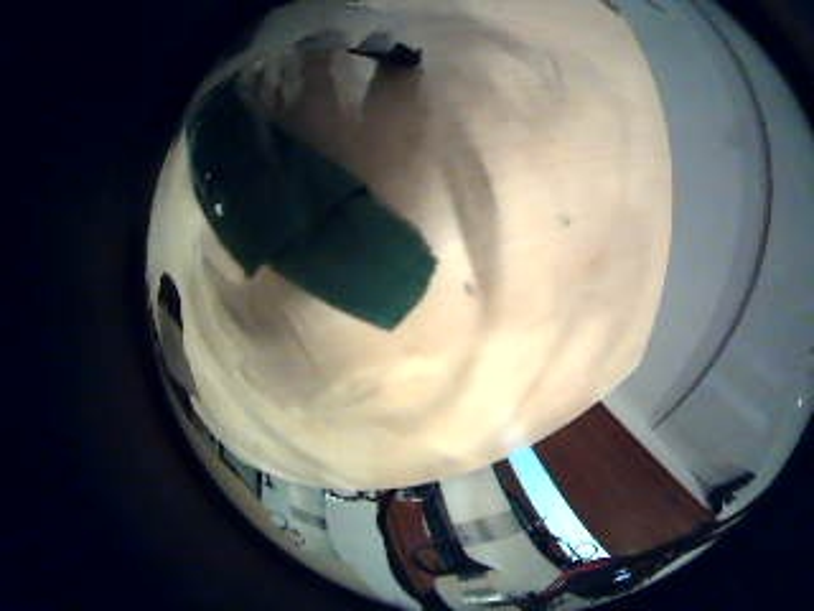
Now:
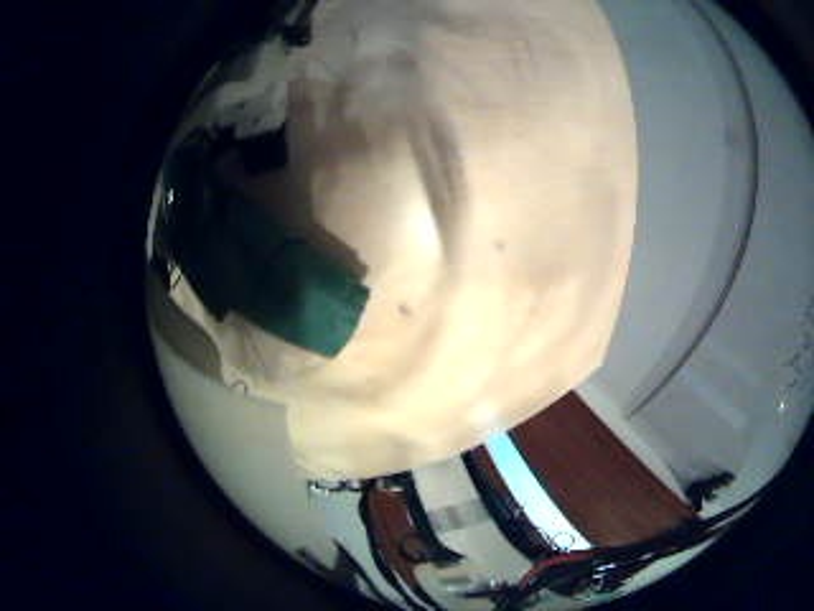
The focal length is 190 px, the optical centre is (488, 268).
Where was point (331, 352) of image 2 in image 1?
[389, 327]
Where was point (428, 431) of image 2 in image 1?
[468, 436]
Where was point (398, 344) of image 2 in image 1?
[455, 330]
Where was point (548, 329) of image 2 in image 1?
[598, 320]
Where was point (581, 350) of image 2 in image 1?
[623, 347]
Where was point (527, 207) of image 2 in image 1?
[585, 188]
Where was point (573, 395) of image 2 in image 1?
[601, 407]
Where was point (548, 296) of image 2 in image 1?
[600, 282]
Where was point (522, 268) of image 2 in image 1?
[581, 250]
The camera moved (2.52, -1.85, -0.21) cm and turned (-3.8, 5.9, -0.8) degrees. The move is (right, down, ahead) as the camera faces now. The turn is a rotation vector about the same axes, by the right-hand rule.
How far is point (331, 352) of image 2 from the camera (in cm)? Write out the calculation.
In image 1: (389, 327)
Lens distortion: too large to triangulate
Depth ≈ 6.2 cm
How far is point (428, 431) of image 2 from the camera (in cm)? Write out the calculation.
In image 1: (468, 436)
Lens distortion: too large to triangulate
Depth ≈ 15.3 cm
